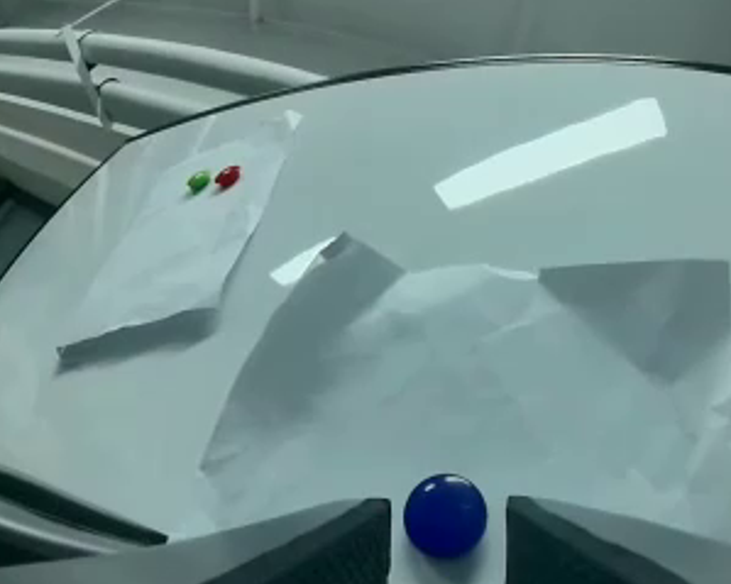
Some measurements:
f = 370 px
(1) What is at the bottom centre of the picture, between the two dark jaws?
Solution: A shiny, round blue object.
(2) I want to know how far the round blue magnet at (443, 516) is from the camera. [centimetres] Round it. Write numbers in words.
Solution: Eleven centimetres
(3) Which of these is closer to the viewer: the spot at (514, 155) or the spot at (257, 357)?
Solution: The spot at (257, 357)
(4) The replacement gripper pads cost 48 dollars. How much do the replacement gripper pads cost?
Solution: The replacement gripper pads cost 48 dollars.
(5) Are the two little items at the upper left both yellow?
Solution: No, one is green and one is red.
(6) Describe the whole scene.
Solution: A gripper's dark jaws reach over a glossy pale surface with a curved edge, with a round blue object between them. Creased whitish sheets lie on the surface, and a small green item and a small red item rest on the one at the upper left. Bright light reflects off the surface, and pale curved bars are visible beyond its edge.
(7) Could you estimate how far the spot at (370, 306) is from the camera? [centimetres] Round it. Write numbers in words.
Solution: Nineteen centimetres
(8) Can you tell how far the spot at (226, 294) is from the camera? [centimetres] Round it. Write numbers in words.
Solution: Twenty-five centimetres
